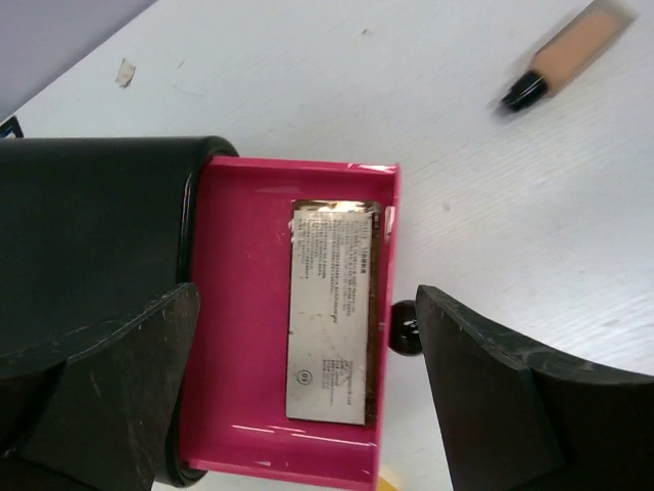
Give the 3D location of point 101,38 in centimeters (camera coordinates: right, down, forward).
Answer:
(-24.3, -23.6, 44.3)

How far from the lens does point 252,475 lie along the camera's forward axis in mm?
223

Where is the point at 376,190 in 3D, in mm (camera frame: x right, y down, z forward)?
(35, -35, 242)

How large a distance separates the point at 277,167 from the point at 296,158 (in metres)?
0.17

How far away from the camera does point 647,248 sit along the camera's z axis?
0.32 m

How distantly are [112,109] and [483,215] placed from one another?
0.41 m

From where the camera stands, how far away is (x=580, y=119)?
13.30 inches

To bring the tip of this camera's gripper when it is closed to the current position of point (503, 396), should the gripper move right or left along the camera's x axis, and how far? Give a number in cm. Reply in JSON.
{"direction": "right", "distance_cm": 4.1}

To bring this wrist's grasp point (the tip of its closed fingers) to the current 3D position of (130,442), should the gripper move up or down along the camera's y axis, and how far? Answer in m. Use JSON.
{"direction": "down", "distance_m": 0.032}

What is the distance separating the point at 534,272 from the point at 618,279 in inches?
2.48

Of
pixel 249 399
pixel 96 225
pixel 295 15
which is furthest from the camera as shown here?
pixel 295 15

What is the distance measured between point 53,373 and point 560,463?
0.288ft

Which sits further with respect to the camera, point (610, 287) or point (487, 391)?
point (610, 287)

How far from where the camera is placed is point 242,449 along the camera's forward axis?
237mm

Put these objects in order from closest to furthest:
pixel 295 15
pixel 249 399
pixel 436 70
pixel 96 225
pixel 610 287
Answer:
pixel 96 225 → pixel 249 399 → pixel 610 287 → pixel 436 70 → pixel 295 15

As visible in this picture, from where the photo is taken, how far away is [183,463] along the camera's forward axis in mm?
229

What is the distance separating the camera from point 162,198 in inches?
8.60

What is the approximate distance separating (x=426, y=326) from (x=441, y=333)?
0.02 m

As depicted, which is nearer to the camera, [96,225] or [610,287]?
[96,225]

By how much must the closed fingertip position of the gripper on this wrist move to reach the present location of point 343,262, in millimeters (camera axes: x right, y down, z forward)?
(20, -9, 96)

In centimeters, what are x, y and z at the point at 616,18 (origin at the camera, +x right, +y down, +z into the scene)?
(25.0, -19.3, 33.4)

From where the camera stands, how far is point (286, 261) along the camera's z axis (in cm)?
25.2

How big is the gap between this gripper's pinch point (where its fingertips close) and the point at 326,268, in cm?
9.7

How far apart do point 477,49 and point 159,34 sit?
0.33 meters

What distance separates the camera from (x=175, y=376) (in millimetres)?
130

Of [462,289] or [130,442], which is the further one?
[462,289]

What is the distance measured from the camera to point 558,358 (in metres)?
0.08
